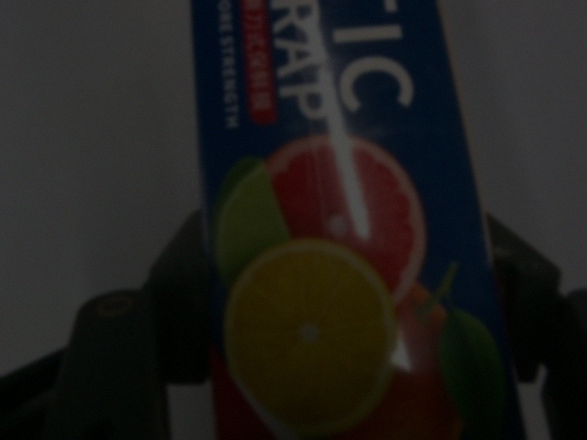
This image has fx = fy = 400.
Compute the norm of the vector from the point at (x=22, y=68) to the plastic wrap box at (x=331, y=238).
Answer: Somewhere around 144 mm.
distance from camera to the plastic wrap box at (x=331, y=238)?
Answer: Approximately 62 mm.
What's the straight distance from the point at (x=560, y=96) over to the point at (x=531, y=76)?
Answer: Somewhere around 12 mm.
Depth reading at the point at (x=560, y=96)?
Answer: 136 mm or so.
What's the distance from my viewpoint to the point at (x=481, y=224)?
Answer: Maybe 62 mm.
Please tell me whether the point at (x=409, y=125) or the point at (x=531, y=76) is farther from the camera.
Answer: The point at (x=531, y=76) is further.
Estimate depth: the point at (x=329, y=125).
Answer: Looks like 66 mm.
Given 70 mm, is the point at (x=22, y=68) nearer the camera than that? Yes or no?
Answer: no
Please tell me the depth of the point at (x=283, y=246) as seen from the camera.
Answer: Estimated at 63 mm.
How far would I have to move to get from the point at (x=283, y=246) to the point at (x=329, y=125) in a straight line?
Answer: That's roughly 21 mm.
